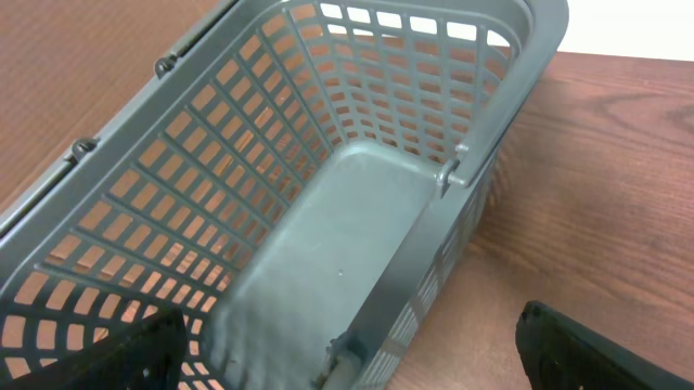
[request] Checking: how far is the spot at <489, 333> from my camera right now? Give it in inches. Reply in plain English.
[reply] The spot at <489, 333> sits about 15.1 in away.
[request] depth check: the spot at <532, 358> beyond the spot at <261, 307>? Write 1 for yes and 0 for no.
[reply] 0
[request] Depth to the spot at <602, 223>, please. Give it in inches. Reply in plain English.
[reply] Looks like 15.8 in.
[request] Compare the depth of the spot at <283, 369> and the spot at <415, 17>; which is closer to the camera? Reply in plain English.
[reply] Looks like the spot at <415, 17>.
[request] The spot at <107, 325> — depth? Give it in inches. Reply in plain English.
[reply] About 13.0 in from the camera.
[request] Using depth, how far is the spot at <283, 369> from the spot at <489, 333>? Give it in inches. Reply in plain English.
[reply] Best guess: 9.4 in.
